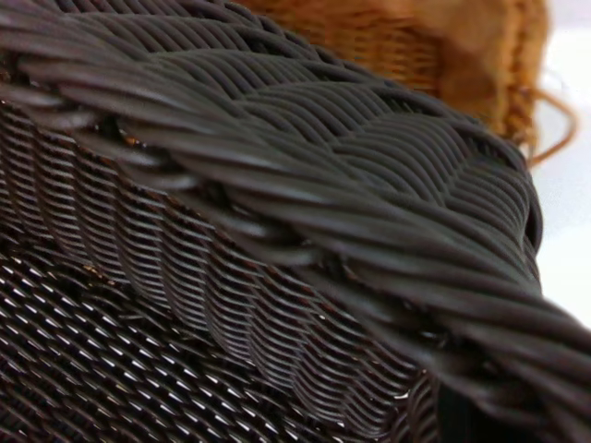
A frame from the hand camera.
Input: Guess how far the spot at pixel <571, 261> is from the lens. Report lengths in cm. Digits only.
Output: 31.5
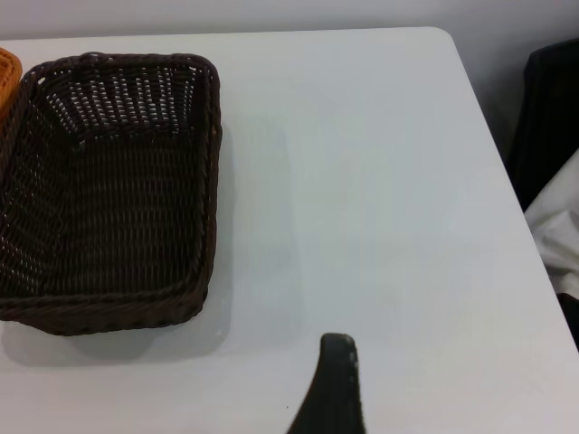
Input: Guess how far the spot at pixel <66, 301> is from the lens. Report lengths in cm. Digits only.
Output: 41.7
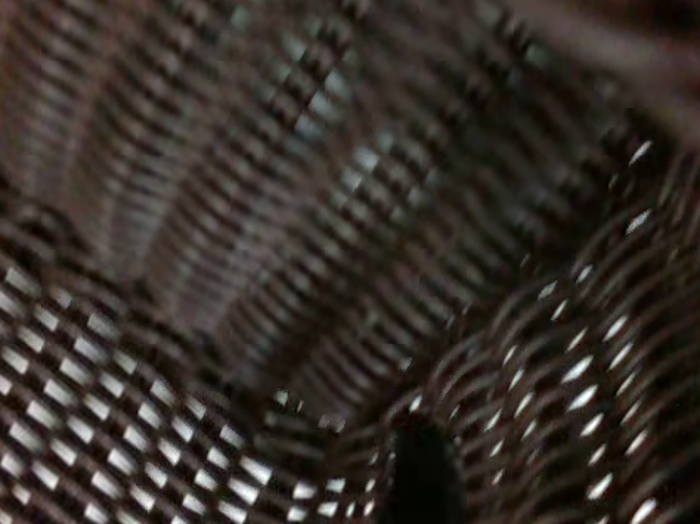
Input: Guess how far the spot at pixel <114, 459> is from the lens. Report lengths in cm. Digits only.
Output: 22.0
